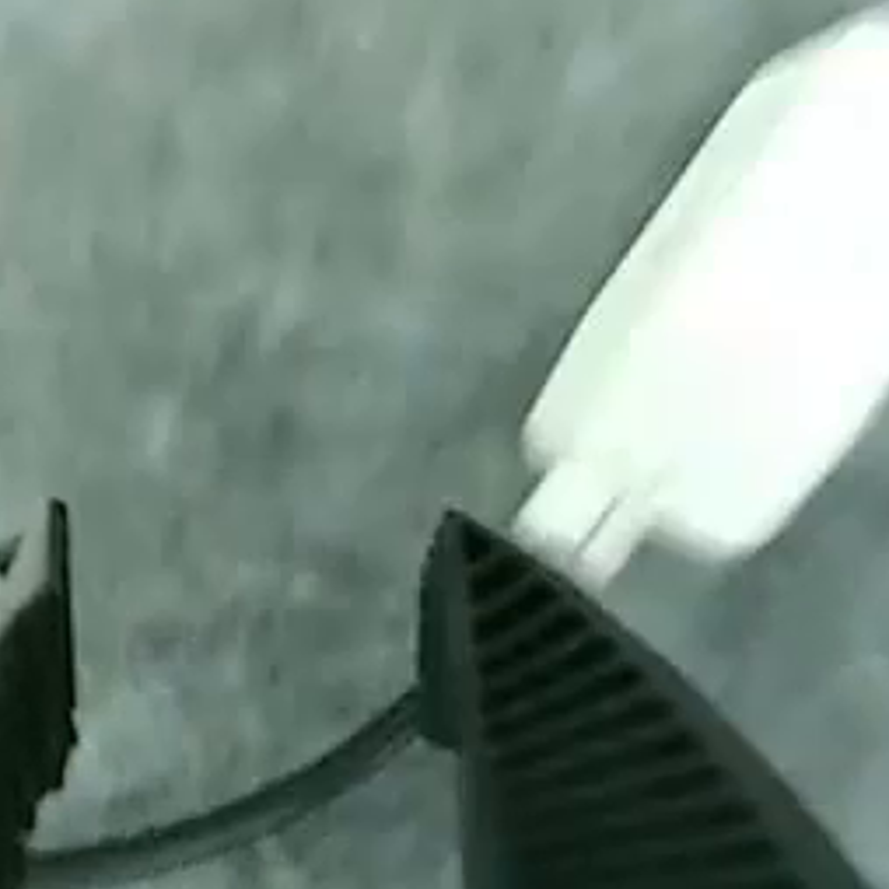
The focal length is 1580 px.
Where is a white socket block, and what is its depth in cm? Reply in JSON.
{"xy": [796, 292], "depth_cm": 14.5}
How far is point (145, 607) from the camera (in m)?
0.16
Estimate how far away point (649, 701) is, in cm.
10.2
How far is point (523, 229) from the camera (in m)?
0.17
